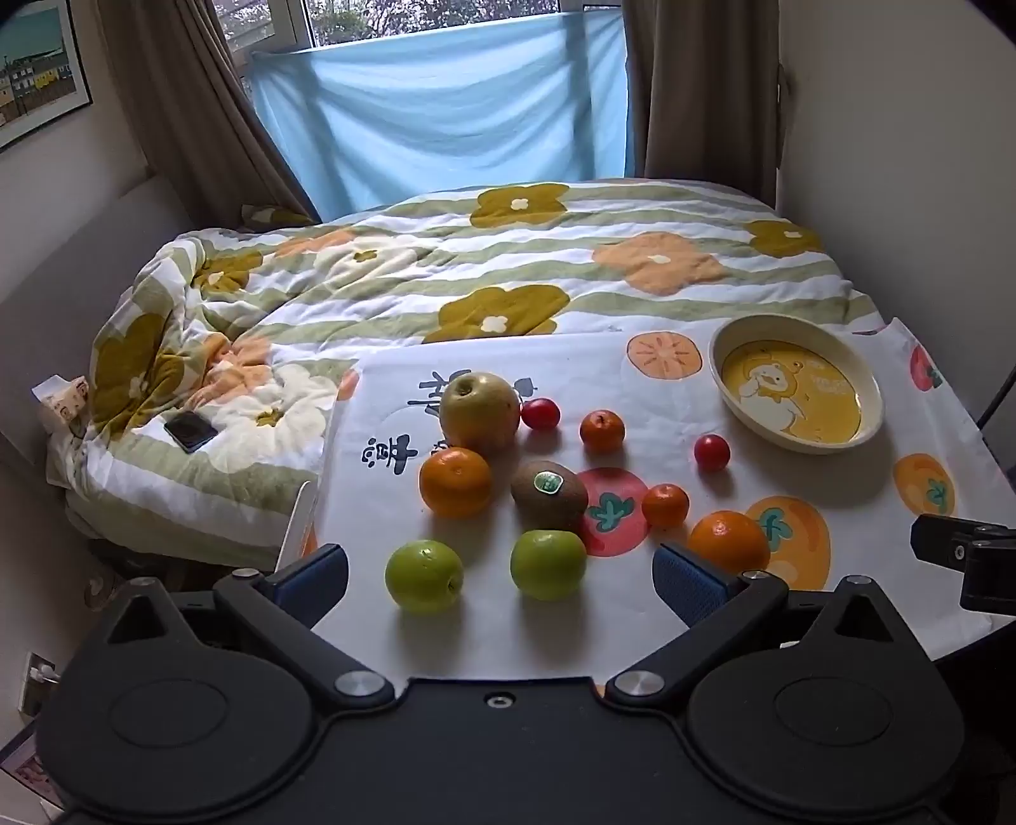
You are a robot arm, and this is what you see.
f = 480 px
If the box drawn around the green apple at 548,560 is expanded until it covers the phone too, which vertical edge of the box stays where it was, the right or left one?
Answer: right
Moving straight from the camera at a steady speed, which of the green apple or the phone would be reached later?
Answer: the phone
Is the green apple the wrong answer to 'which is more to the left in this image, the green apple or the phone?'
Answer: yes
In top-left-origin pixel coordinates, would checking whether the y of the phone is below the y of the green apple numerically return true?
Answer: yes
If you were aiming the camera, would you swing it left or right to put the bowl at 781,391 dead centre?
Answer: right
If the photo is revealed on screen with an upward wipe, which of the phone or the green apple shows up first?
Answer: the green apple
